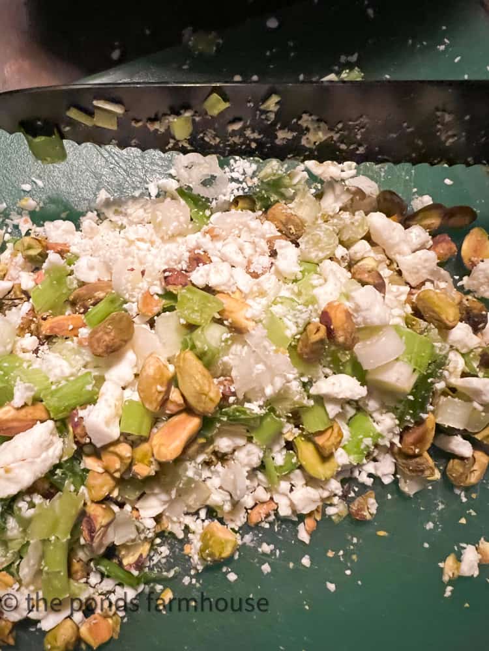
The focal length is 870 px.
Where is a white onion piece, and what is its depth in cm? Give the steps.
Location: (379, 348)
Edge pixels: (358, 359), (400, 338)
Size in pixels = √((400 − 358)² + (359 − 338)²) = 47 px
True size ≈ 1.2 cm
Depth = focal length × true size / size in pixels = 870 × 1.2 / 47 = 22.2 cm
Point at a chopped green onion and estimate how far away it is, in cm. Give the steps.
Location: (70, 396)
Edge pixels: (47, 409), (94, 382)
Size in pixels = √((94 − 47)² + (409 − 382)²) = 54 px
True size ≈ 1.4 cm
Depth = focal length × true size / size in pixels = 870 × 1.4 / 54 = 22.6 cm
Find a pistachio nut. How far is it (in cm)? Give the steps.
Location: (196, 383)
Edge pixels: (181, 351), (211, 413)
Size in pixels = √((211 − 181)² + (413 − 351)²) = 69 px
True size ≈ 1.7 cm
Depth = focal length × true size / size in pixels = 870 × 1.7 / 69 = 21.4 cm
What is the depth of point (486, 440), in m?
0.239
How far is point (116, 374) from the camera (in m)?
0.220
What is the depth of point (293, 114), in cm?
22.7
